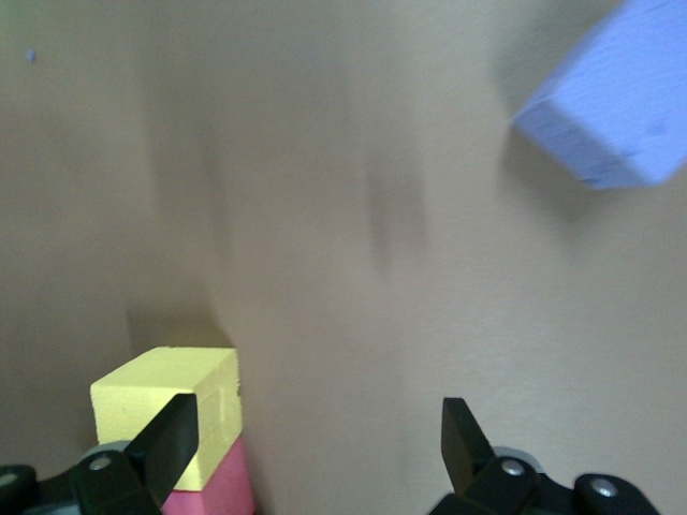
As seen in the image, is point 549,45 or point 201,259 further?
point 201,259

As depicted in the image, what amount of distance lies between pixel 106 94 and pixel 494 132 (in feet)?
0.777

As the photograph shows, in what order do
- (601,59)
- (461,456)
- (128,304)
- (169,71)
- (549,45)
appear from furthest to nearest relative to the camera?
(128,304), (169,71), (549,45), (601,59), (461,456)

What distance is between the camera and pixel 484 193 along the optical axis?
0.237m

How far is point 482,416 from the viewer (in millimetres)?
256

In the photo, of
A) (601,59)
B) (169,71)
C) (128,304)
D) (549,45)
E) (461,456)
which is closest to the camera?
(461,456)

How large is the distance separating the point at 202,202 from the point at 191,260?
38mm

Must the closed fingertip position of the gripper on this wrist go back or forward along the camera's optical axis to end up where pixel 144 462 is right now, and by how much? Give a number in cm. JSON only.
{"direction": "back", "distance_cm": 5.0}

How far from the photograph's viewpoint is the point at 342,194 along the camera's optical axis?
9.76 inches

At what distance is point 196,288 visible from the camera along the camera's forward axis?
26.9 centimetres

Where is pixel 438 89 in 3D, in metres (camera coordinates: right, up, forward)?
(0.051, 0.097, 0.232)

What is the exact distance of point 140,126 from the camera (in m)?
0.259

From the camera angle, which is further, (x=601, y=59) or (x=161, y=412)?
(x=601, y=59)

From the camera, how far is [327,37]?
23.6 cm

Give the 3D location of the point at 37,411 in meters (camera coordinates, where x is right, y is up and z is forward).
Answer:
(-0.225, -0.109, 0.300)

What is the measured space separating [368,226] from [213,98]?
122mm

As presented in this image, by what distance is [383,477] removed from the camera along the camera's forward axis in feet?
0.888

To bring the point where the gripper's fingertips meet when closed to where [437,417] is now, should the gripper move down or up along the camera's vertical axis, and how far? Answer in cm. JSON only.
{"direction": "down", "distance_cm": 3.5}

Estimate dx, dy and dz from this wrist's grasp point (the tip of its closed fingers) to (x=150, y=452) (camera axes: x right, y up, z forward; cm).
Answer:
(-4.5, 0.8, -4.8)

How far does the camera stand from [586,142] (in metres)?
0.178

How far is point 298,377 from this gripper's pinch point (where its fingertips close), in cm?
10.7

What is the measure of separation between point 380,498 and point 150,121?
0.284 meters

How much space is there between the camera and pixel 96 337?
11.20 inches

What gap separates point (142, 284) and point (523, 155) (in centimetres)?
24.9

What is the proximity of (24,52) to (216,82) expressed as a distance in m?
0.129

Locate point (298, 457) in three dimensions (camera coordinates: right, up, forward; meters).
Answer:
(-0.032, -0.131, 0.277)

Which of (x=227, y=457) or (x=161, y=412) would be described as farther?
(x=227, y=457)
